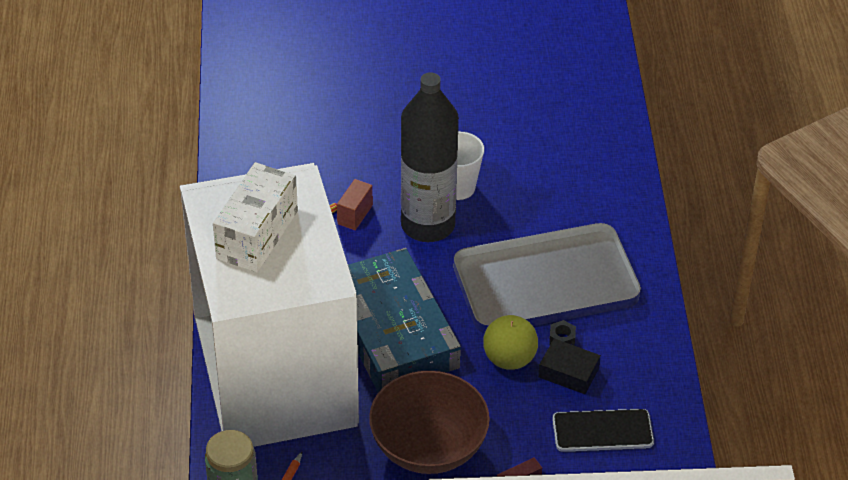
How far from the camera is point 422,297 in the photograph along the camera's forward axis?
3.068 meters

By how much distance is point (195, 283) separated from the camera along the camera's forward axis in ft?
9.951

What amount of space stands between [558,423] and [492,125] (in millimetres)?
643

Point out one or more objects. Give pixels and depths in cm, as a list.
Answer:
- bottle (429,163): 308.8 cm
- jar (230,457): 278.6 cm

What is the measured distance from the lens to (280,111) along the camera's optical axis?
342.0 cm

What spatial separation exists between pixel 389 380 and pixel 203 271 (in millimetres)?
369

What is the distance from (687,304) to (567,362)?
107.4cm

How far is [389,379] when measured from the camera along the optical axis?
9.816 feet

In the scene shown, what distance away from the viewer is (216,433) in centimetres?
295.3

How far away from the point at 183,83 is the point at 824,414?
158.5cm

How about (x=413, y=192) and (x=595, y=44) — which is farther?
(x=595, y=44)

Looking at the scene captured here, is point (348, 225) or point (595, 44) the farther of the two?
point (595, 44)

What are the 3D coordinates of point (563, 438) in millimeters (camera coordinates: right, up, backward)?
(203, -289, -2943)

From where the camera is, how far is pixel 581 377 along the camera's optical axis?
2990 millimetres

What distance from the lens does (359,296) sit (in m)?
3.068

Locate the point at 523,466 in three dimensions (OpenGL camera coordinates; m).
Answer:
(0.143, -0.325, -2.894)

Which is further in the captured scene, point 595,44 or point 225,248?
point 595,44

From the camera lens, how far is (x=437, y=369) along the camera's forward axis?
302.1 centimetres
